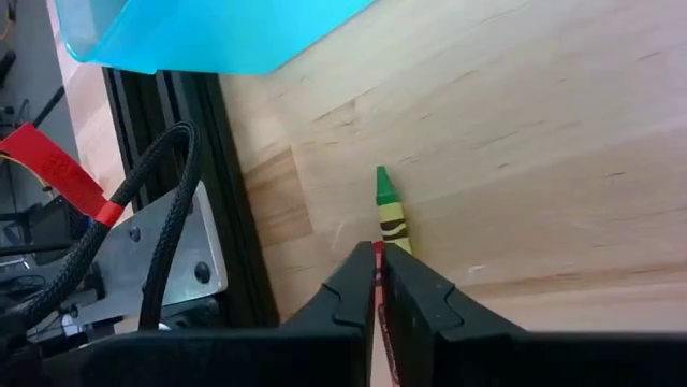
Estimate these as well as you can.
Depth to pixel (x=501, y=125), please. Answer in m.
About 0.10 meters.
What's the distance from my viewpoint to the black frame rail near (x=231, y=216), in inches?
About 6 inches.
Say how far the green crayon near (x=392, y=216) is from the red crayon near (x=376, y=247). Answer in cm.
About 2 centimeters.
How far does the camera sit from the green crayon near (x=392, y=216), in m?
About 0.12 meters.
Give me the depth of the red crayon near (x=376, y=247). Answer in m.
About 0.10 meters.
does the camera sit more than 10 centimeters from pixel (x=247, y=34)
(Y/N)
Y.
